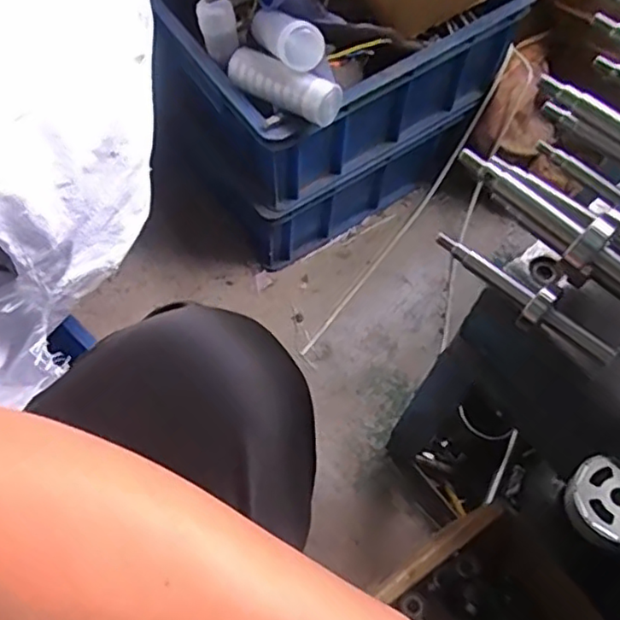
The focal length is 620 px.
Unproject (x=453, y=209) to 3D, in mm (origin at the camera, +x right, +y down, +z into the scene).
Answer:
(217, -152, 947)

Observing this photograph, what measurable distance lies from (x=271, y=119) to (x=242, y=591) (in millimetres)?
525

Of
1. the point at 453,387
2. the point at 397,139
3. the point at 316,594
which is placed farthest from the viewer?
the point at 397,139

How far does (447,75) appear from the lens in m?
0.788

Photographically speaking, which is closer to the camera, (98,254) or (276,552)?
(276,552)

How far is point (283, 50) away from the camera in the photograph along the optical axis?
621 mm

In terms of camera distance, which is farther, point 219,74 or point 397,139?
point 397,139

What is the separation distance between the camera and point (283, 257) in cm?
91.3

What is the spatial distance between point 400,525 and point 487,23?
0.611 m

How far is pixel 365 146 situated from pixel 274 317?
0.263m

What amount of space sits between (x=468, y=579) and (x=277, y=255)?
19.15 inches

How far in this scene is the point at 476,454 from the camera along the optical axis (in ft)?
2.495

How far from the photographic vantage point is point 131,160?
2.010ft

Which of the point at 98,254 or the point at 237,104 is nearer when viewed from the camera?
the point at 98,254

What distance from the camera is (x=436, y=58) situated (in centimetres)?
73.3

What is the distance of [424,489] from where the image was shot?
0.790 m

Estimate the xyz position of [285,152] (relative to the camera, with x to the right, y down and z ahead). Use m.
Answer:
(-0.028, -0.179, 0.709)

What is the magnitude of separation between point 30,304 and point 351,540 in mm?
458

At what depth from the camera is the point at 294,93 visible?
64.4 centimetres

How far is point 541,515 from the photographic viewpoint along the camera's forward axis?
0.690m

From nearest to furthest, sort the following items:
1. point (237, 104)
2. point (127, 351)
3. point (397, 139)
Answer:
point (127, 351) < point (237, 104) < point (397, 139)

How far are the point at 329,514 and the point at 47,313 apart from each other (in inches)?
16.05

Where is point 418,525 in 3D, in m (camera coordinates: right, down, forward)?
(0.133, 0.264, 0.762)
